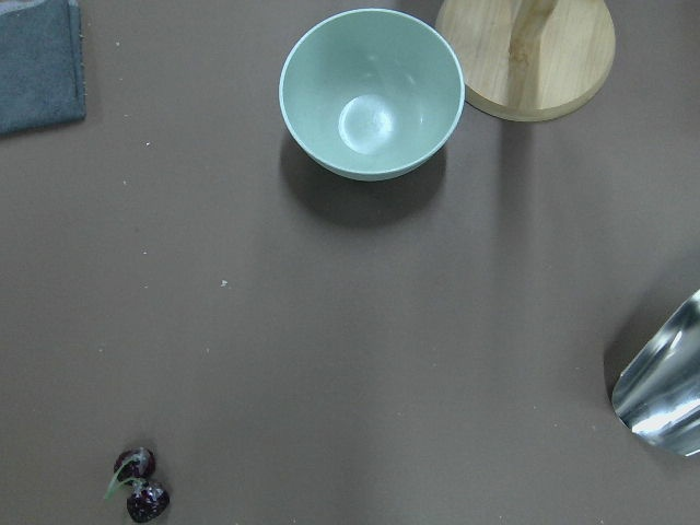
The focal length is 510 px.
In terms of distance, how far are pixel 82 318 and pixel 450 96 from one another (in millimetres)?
328

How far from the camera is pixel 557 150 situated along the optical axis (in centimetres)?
41.1

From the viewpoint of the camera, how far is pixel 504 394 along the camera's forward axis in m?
0.371

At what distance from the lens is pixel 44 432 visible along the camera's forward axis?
37.5 cm

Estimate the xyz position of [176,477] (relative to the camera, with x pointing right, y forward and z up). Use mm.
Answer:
(-126, 366, -157)

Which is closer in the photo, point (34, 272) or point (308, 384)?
point (308, 384)

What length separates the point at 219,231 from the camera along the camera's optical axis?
0.405 m

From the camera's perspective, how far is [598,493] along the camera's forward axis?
354 millimetres

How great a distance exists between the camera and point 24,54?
43.5cm

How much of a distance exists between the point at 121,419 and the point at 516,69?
0.414 metres

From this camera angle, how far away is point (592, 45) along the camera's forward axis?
1.374 feet

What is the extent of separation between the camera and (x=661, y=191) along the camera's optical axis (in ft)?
1.313

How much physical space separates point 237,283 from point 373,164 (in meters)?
0.142

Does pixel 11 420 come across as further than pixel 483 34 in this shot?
No

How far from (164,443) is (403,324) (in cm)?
19.7

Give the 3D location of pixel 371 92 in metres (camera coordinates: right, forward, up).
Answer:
(0.016, 0.416, 0.139)

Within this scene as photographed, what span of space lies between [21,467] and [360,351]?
0.264m

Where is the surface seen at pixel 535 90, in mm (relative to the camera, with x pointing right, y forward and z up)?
(150, 412, 139)

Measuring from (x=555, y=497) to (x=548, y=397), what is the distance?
0.222 ft

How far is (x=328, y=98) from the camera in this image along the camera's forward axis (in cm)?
40.7

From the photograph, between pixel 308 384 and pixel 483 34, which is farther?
pixel 483 34
